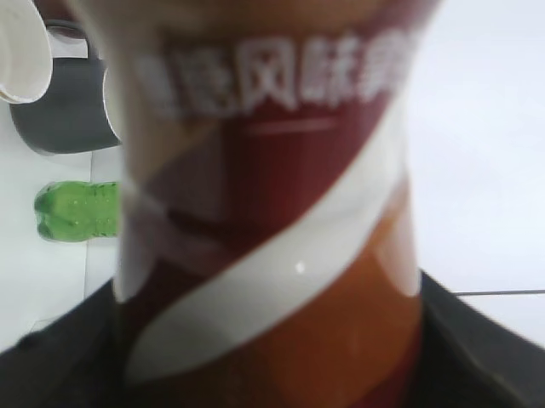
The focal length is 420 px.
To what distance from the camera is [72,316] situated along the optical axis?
8.3 centimetres

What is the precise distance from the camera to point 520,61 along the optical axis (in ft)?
1.85

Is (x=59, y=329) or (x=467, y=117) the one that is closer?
(x=59, y=329)

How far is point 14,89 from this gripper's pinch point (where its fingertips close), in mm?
247

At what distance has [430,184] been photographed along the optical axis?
56.5 centimetres

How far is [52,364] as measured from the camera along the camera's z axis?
0.07m

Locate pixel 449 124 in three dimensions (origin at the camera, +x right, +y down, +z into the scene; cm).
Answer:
(23.5, -8.6, 56.4)

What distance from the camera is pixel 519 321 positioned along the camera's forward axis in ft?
1.89

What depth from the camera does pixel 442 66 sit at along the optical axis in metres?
0.56

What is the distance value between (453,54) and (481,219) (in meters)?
0.23

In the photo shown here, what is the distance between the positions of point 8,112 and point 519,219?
2.006 feet

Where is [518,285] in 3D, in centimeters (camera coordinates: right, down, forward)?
(32.9, 13.1, 56.9)

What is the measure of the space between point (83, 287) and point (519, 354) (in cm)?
52.4

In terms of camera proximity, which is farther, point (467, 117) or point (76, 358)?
point (467, 117)

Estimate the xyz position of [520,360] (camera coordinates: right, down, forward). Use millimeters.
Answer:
(38, 27, 65)

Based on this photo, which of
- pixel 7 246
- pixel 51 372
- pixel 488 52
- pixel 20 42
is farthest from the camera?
pixel 488 52

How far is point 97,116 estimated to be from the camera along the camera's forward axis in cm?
39.1

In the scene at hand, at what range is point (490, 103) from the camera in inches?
22.24

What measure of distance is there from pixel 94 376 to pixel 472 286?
23.32 inches

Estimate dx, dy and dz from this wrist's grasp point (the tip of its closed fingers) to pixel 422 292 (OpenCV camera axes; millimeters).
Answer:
(33, -3, -32)

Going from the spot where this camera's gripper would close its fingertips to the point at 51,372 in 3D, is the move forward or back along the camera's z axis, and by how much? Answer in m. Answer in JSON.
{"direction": "back", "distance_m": 0.057}

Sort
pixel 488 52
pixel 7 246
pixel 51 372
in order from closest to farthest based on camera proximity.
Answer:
pixel 51 372, pixel 7 246, pixel 488 52

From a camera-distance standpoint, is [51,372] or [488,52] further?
[488,52]

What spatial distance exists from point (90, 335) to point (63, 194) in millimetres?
397

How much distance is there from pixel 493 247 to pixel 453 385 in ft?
1.88

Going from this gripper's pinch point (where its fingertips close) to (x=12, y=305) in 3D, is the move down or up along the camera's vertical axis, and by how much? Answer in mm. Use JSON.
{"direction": "down", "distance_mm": 82}

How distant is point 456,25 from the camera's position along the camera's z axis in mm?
561
